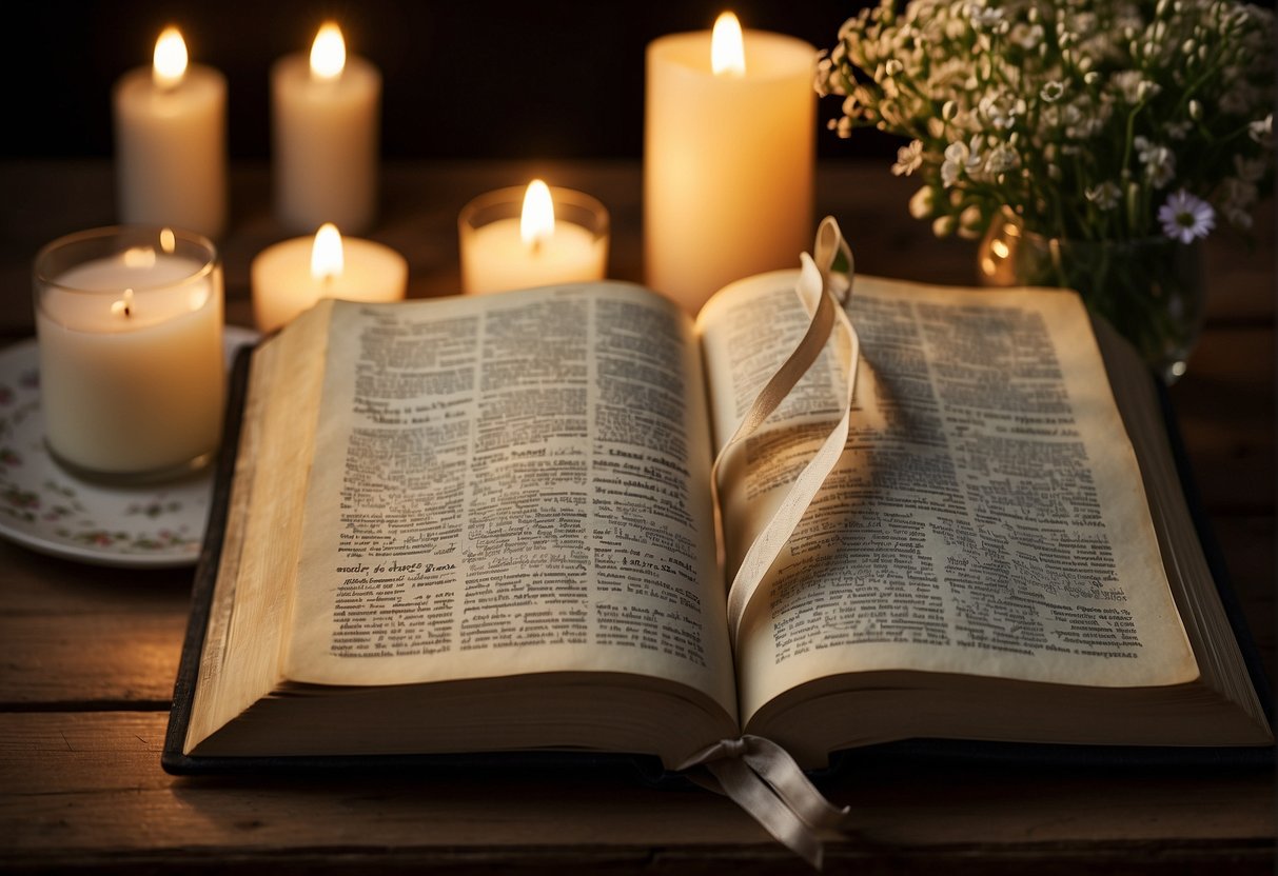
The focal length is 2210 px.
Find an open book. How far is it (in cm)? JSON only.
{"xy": [613, 570], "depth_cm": 66.8}
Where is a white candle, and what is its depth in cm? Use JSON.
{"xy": [726, 161], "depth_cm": 87.6}
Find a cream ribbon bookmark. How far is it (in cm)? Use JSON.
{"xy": [775, 392], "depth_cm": 72.5}
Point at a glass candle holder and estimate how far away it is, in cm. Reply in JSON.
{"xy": [131, 352], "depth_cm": 77.4}
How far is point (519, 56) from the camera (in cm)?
113.3
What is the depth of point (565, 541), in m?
0.676
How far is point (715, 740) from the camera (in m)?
0.655
